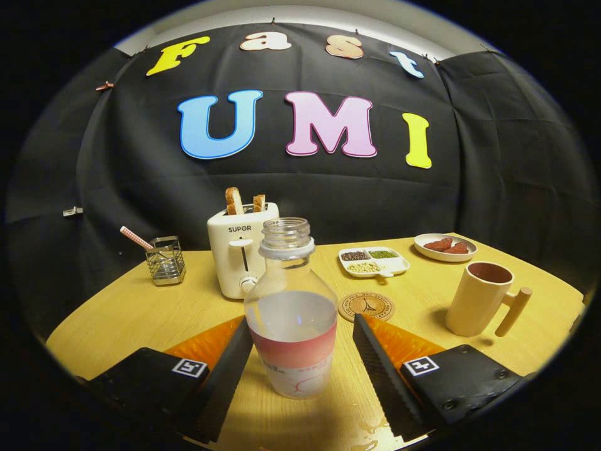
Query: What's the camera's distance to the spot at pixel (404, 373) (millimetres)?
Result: 58 millimetres.
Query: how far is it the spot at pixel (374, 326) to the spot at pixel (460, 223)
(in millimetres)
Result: 1181 millimetres.
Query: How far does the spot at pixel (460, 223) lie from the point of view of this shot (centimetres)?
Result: 91.6 centimetres.
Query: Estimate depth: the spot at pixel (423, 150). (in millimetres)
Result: 779 millimetres.
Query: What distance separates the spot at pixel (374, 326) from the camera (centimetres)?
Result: 11.4 centimetres.
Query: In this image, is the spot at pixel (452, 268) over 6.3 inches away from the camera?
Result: Yes.
